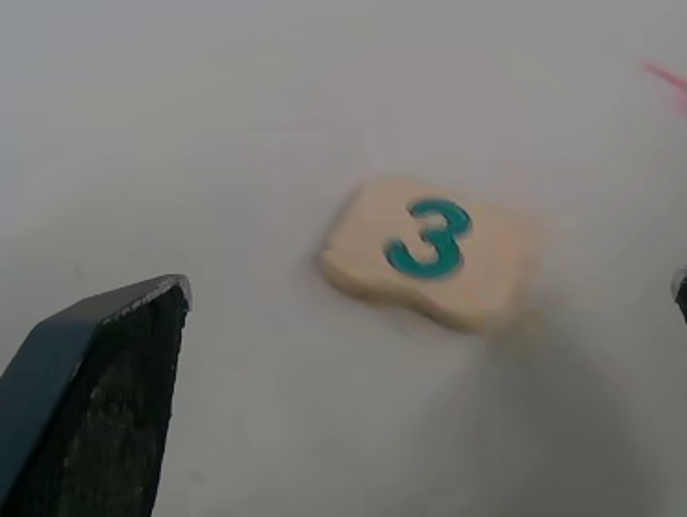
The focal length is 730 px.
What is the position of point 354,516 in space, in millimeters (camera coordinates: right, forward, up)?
(2, 107, -37)

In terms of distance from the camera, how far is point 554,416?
0.116 m

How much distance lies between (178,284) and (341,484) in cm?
3.8

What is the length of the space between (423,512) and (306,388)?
27 millimetres

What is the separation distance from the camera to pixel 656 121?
159 mm

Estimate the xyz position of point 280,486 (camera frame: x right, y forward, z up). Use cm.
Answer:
(-0.9, 11.0, -3.4)

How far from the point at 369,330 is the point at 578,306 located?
38mm

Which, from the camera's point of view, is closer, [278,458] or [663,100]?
[278,458]

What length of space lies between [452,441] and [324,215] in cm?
5.1

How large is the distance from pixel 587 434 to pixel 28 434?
83mm

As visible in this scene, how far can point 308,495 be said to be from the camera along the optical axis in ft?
0.357

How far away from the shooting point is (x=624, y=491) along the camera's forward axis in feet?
0.351

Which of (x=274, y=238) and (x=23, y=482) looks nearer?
(x=23, y=482)

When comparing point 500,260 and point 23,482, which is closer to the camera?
point 23,482

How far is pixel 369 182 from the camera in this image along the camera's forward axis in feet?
0.481

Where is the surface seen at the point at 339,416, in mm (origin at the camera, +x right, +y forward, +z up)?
(-1, 117, -25)

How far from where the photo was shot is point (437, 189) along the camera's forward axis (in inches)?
5.74

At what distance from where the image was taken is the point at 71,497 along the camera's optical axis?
0.066m

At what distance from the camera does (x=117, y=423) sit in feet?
0.250

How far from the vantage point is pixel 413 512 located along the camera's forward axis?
0.353ft

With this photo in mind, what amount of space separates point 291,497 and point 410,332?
3.4 cm

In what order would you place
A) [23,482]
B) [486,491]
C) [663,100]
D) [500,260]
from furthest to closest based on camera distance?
1. [663,100]
2. [500,260]
3. [486,491]
4. [23,482]

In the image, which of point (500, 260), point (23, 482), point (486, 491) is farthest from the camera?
point (500, 260)
